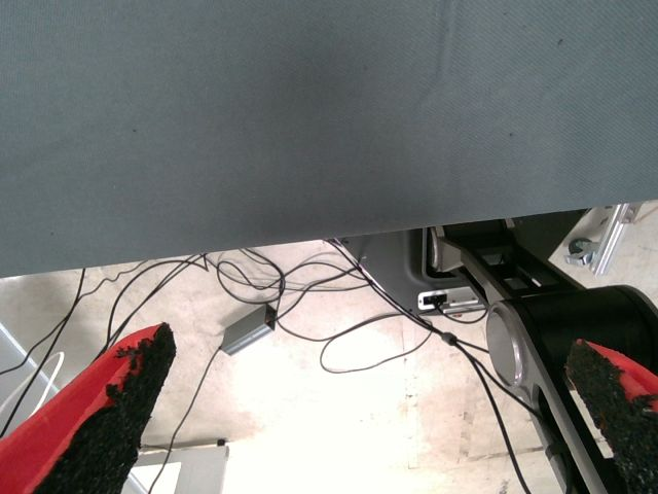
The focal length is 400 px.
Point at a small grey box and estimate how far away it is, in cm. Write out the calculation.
Pixel: (257, 324)
Opposite edges: (222, 347), (275, 312)
Size in pixels = √((275 - 222)² + (347 - 312)²) = 64 px
Real size ≈ 22.1 cm
Distance = focal length · real size / size in pixels = 400 · 22.1 / 64 = 138.1 cm
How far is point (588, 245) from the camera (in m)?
1.259
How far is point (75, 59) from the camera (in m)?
0.145
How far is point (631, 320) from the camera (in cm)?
46.6
